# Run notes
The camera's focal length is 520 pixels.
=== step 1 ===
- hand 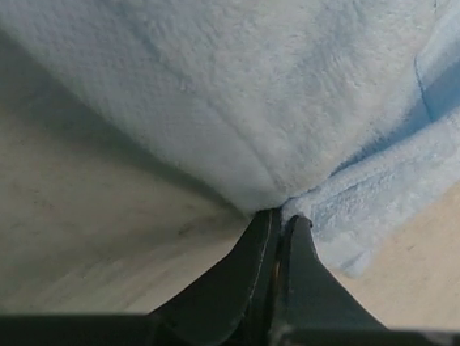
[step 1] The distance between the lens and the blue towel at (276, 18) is 4.4 inches.
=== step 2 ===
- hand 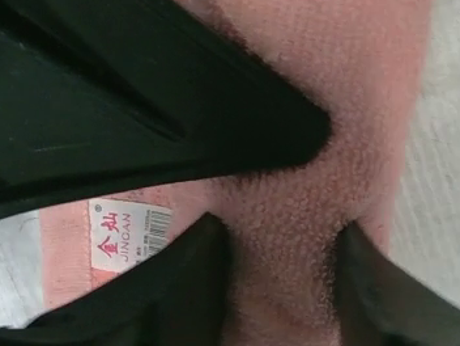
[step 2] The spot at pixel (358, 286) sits 3.5 inches from the camera.
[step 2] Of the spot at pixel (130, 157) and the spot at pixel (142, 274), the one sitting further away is the spot at pixel (130, 157).
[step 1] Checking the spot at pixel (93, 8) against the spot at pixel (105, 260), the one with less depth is the spot at pixel (93, 8).
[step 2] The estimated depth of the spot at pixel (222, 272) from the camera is 5.3 inches.
